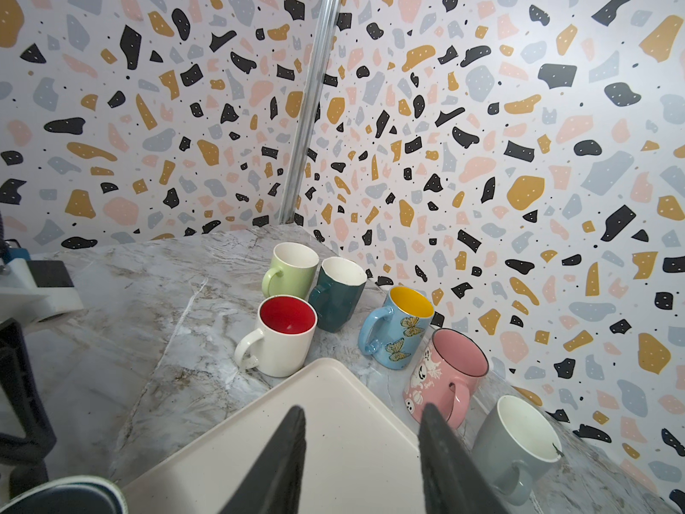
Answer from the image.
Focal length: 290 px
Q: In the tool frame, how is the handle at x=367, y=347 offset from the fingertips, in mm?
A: 13 mm to the right, 267 mm down and 312 mm forward.
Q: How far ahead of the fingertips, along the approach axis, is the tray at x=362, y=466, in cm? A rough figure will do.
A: 14 cm.
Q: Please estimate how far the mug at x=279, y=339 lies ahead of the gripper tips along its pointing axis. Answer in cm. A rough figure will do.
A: 23 cm.
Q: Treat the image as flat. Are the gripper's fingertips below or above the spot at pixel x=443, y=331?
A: Below.
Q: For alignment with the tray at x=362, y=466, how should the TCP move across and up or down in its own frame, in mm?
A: 2 mm to the right and 288 mm down.
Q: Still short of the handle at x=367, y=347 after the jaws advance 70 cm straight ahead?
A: No.
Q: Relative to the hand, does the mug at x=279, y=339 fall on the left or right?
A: Left.
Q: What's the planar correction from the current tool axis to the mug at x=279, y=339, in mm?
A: 107 mm to the left and 180 mm down.
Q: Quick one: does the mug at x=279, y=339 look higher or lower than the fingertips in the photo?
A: Higher.
